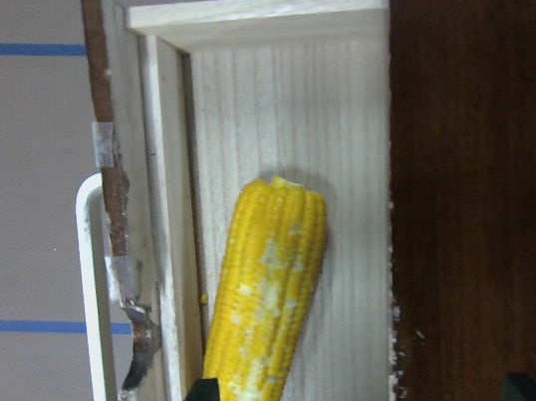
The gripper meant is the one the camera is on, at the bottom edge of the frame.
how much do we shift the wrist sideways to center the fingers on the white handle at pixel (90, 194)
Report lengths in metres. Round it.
0.14 metres to the left, roughly.
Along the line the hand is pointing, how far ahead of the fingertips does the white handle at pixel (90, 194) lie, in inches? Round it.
Something like 4 inches.
